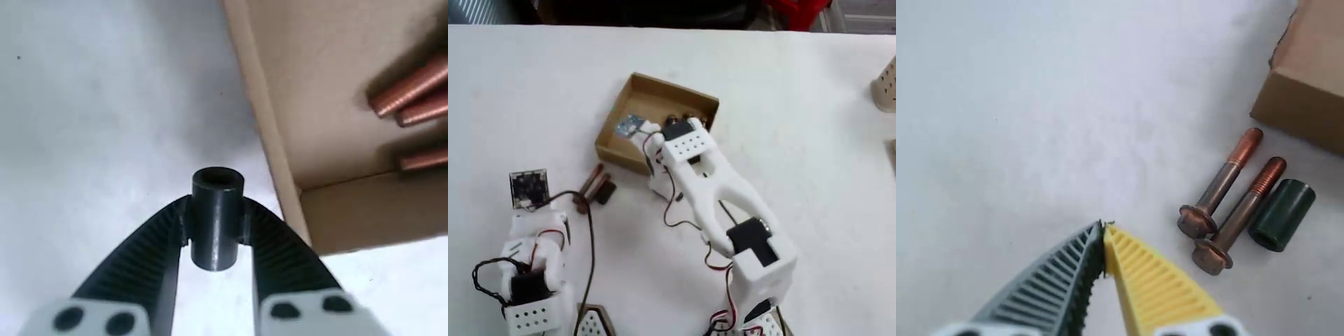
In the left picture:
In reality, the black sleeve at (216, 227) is 26mm wide.
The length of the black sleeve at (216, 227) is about 41mm.
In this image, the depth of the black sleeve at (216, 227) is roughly 116mm.
